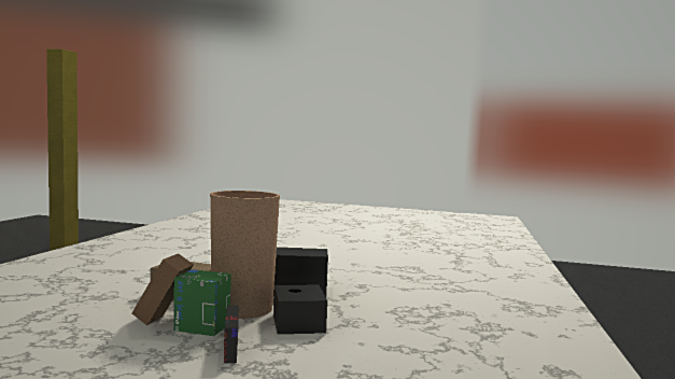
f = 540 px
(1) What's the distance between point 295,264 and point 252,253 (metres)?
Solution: 0.141 meters.
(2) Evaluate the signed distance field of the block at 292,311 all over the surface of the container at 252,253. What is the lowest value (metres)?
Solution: 0.009 meters.
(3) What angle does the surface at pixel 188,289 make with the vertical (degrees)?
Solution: 0 degrees.
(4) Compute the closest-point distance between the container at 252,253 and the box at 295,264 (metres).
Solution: 0.031 meters.
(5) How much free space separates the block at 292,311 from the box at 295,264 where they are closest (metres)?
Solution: 0.090 meters.
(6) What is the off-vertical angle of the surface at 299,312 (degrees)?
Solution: 0 degrees.
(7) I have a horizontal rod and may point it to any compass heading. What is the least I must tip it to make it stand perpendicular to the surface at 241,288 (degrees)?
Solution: 2 degrees.
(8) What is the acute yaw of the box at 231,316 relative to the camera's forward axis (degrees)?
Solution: 10 degrees.
